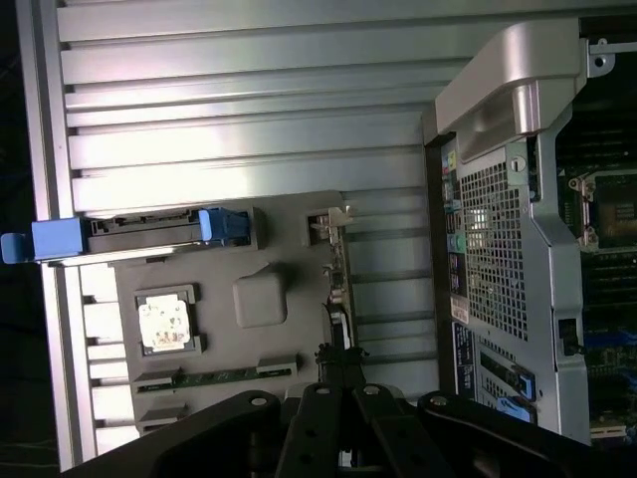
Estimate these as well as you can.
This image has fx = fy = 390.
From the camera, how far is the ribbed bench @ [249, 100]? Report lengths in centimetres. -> approx. 36.7cm
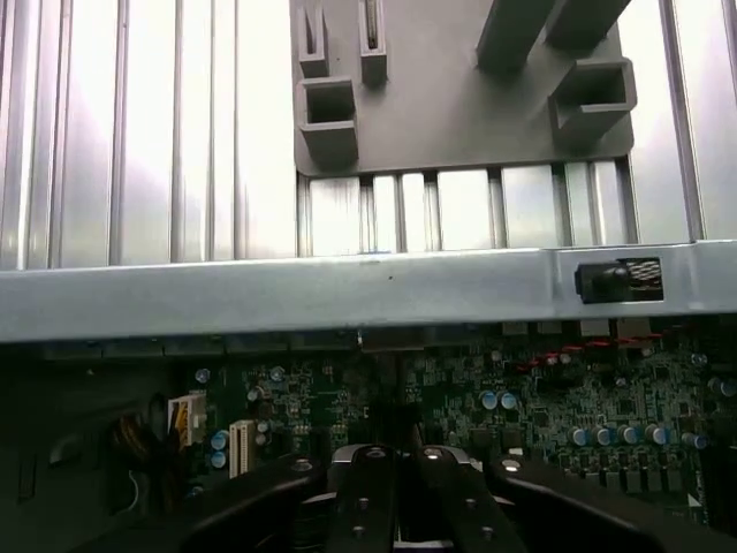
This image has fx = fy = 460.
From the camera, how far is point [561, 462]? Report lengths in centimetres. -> approx. 23.9cm
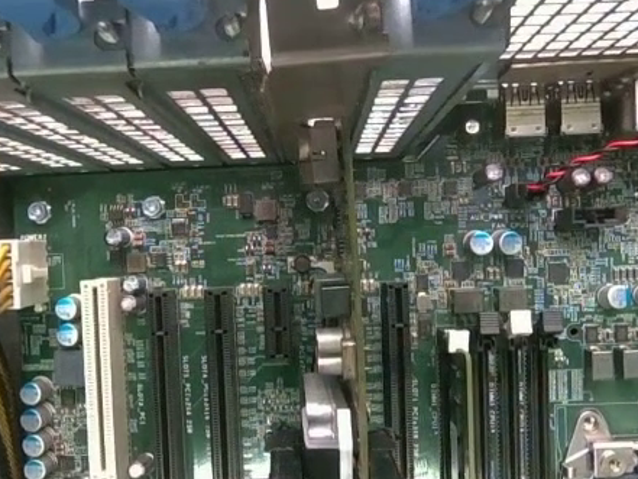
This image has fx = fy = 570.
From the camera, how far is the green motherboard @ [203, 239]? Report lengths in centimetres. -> approx. 20.4cm
